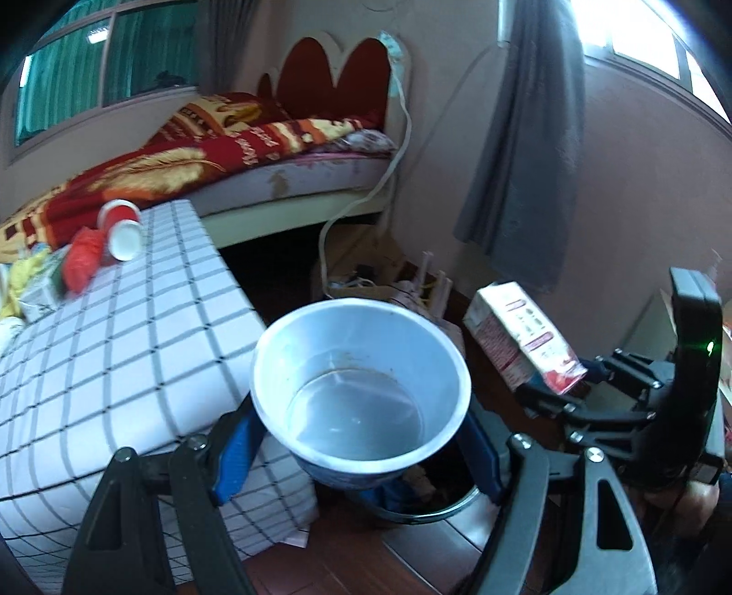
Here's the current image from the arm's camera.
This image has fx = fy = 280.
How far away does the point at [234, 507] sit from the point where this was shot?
~20.5 cm
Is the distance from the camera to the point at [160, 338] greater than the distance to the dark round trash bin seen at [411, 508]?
no
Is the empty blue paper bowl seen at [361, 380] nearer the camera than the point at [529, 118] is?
yes
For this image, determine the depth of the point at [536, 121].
~39.5 cm
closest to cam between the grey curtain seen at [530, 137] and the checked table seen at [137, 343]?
the checked table
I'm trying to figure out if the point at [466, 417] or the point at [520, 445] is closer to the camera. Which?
the point at [520, 445]
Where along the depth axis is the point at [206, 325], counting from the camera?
~18.9 cm
